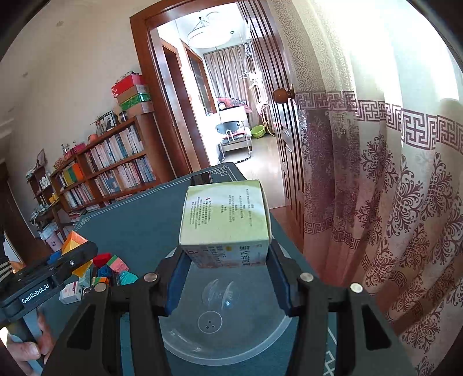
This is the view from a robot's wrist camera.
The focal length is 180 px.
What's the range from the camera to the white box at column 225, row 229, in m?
about 0.094 m
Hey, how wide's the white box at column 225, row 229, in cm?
about 5.0 cm
